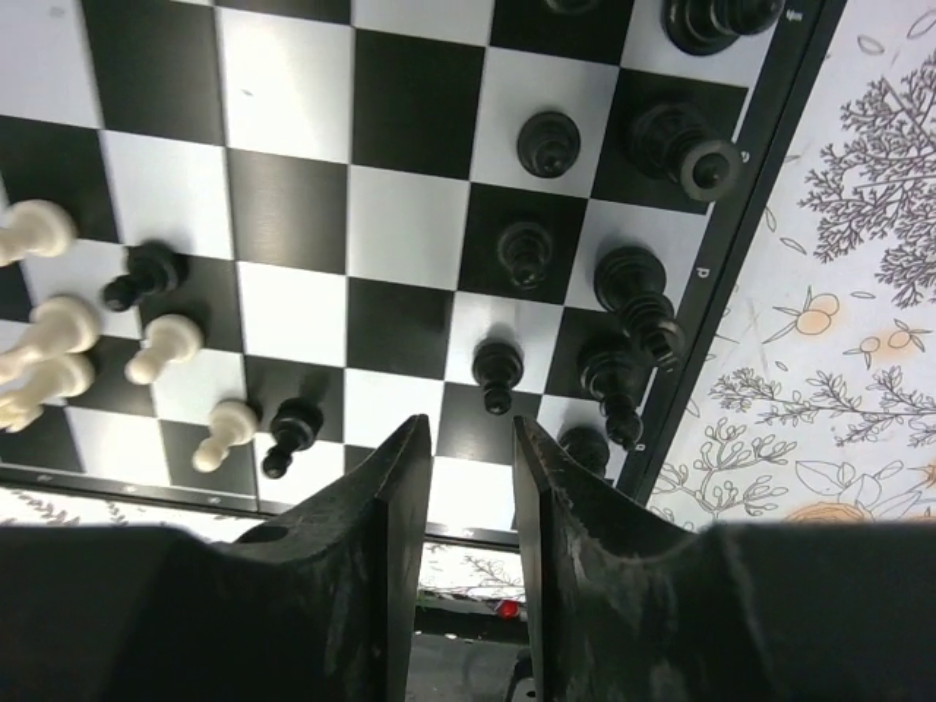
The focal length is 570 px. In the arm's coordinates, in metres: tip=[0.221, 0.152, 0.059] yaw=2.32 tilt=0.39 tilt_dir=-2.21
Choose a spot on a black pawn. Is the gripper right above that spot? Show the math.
Black pawn: pixel (499, 373)
Spot straight below the gripper: (474, 381)
Gap right in the picture ≈ 0.007 m
Gap up in the picture ≈ 0.004 m
Picture right, in the arm's axes = (cos(yaw), sin(yaw)) = (cos(2.32), sin(2.32)) = (-0.681, 0.732)
Picture up, in the arm's axes = (-sin(yaw), cos(yaw)) = (-0.732, -0.681)
Move = gap right × picture right + gap up × picture up = 0.007 × (-0.681, 0.732) + 0.004 × (-0.732, -0.681) = (-0.008, 0.002) m
Target = tip + move = (0.221, 0.152) + (-0.008, 0.002) = (0.213, 0.154) m
Length of the move = √((-0.008)² + 0.002²) = 0.008 m
Lined up (within 0.02 m)? 0.008 < 0.02, so yes
